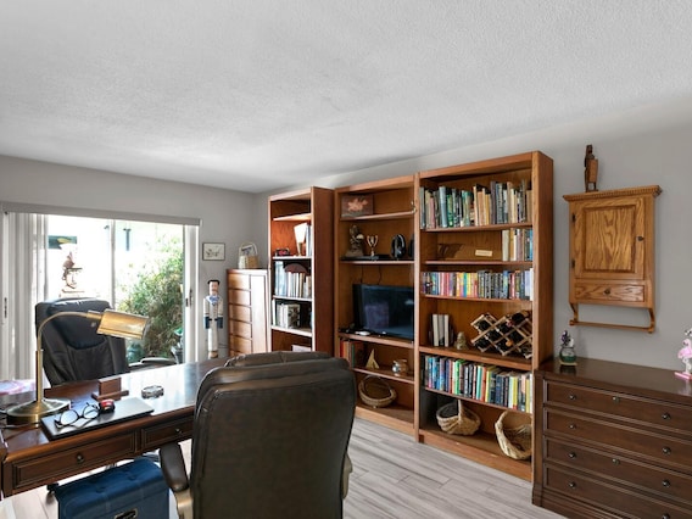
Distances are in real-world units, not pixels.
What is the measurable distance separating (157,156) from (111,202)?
1.03m

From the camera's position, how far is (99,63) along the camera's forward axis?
1905 millimetres

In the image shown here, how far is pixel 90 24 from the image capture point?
159cm

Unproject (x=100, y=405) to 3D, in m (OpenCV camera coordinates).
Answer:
(-1.09, 0.65, 1.80)

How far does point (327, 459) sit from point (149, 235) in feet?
13.2

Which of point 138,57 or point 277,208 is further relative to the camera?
point 277,208

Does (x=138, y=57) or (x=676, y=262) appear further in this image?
(x=676, y=262)

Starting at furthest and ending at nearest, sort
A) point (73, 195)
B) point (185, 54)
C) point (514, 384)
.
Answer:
point (73, 195) → point (514, 384) → point (185, 54)

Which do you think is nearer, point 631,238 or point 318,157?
point 631,238

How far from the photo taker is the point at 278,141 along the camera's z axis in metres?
3.16

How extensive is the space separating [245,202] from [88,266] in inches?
77.4

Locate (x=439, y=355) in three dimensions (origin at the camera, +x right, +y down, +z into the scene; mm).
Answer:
(744, 762, 3187)

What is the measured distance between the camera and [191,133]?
293 cm

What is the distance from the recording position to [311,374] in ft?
4.27

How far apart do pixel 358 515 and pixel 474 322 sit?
1.61 metres

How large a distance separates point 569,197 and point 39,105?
3.35 metres

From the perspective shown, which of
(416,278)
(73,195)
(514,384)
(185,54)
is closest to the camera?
(185,54)

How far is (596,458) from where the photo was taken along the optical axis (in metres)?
2.21

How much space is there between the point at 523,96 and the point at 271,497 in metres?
2.35

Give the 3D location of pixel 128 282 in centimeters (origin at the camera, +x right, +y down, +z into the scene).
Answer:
(-242, 25, 448)

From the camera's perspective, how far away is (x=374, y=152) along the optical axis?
351cm

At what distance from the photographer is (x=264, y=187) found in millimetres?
5045

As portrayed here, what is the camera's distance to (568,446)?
2304mm
